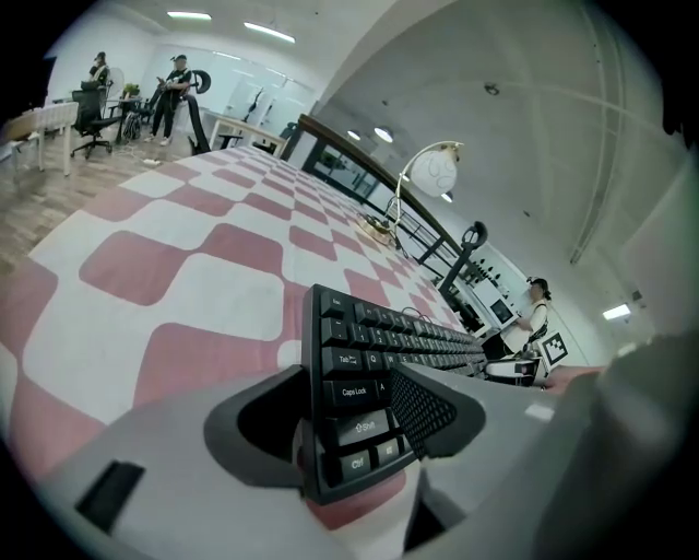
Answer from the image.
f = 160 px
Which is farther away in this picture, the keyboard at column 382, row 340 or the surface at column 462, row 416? Probably the keyboard at column 382, row 340.
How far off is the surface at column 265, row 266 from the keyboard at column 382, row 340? I'd say 13.8 cm.
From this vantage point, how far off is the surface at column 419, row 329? Estimated at 15.7 cm.
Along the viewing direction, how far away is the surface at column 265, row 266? Around 16.5 cm.
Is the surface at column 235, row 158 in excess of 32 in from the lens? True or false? false
